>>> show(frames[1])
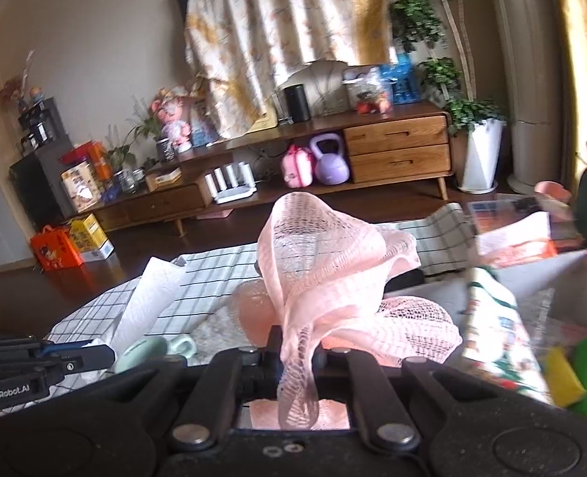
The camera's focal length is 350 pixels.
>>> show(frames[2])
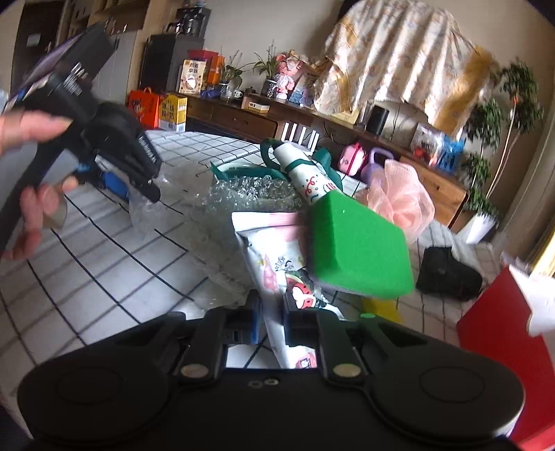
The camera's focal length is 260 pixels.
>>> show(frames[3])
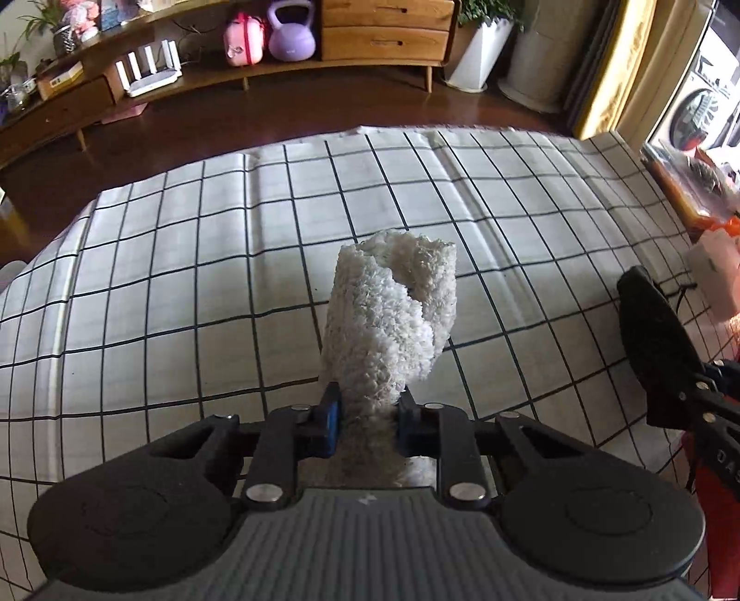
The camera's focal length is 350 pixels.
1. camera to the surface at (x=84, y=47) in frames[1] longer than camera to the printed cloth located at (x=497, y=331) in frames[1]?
yes
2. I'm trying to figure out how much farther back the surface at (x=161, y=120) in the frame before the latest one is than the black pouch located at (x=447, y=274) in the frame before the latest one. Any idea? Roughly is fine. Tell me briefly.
The gap is 1.7 m.
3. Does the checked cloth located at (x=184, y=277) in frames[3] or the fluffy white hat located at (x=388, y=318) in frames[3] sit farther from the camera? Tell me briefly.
The more distant is the checked cloth.
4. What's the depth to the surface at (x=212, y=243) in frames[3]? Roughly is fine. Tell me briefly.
0.2 m.
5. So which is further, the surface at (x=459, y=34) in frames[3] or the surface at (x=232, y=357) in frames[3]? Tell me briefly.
Probably the surface at (x=459, y=34) in frames[3].
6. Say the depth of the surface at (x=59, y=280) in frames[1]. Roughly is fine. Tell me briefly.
It's about 2.1 m away.
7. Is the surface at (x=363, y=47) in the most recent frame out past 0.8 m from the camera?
yes
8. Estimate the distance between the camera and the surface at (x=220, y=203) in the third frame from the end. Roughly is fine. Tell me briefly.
Roughly 2.0 m.
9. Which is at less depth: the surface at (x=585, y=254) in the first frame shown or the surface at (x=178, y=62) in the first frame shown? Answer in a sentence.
The surface at (x=585, y=254) in the first frame shown is in front.
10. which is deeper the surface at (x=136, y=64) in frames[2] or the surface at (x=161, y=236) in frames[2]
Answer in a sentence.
The surface at (x=136, y=64) in frames[2] is the more distant one.
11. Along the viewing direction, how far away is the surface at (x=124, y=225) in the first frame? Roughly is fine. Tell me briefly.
It's roughly 2.1 m from the lens.
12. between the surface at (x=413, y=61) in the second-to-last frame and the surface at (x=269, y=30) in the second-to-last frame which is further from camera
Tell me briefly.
The surface at (x=269, y=30) in the second-to-last frame.
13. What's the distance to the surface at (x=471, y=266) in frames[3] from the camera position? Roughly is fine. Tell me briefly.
Depth: 0.2 m.
